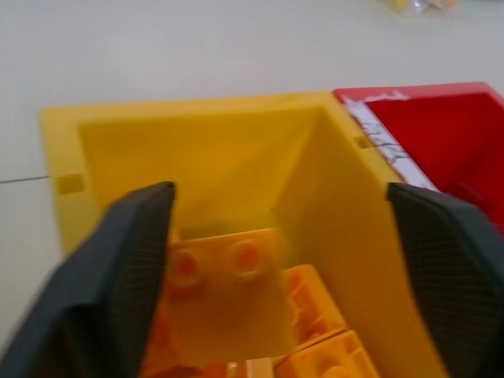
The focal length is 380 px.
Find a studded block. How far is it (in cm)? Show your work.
Location: (228, 298)
Opposite edges: (218, 236), (234, 360)
Span in pixels = √((234 - 218)² + (360 - 236)²) = 125 px
Actual span ≈ 3.5 cm
Distance = focal length × actual span / span in pixels = 380 × 3.5 / 125 = 10.6 cm
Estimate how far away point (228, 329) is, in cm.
10.5
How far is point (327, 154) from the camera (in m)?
0.169
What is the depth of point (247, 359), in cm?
10.6
